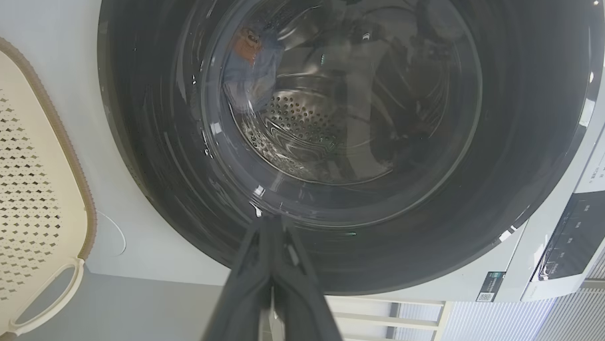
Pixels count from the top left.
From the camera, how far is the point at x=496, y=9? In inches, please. 11.0 in or so.
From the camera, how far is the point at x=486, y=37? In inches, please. 11.7 in or so.
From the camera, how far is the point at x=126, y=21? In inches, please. 11.0 in or so.
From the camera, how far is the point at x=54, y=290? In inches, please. 14.3 in or so.
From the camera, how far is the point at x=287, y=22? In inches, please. 12.9 in or so.
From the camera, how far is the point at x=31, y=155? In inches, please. 14.5 in or so.
